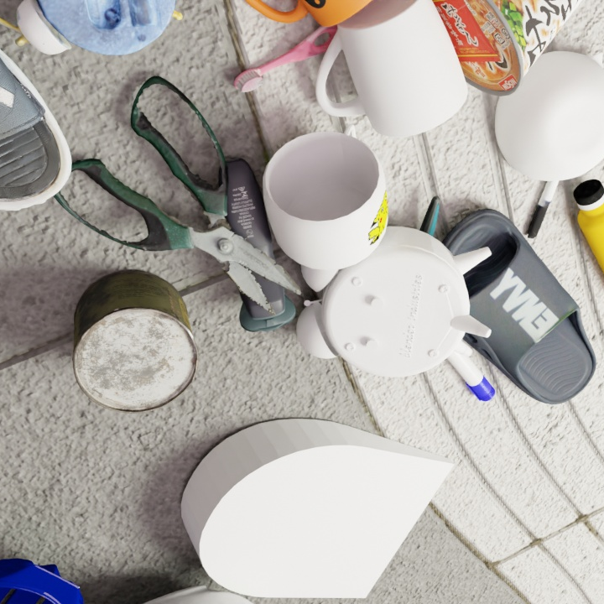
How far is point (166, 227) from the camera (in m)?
0.579
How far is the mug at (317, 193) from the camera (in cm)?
60.4
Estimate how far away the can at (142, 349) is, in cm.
60.7
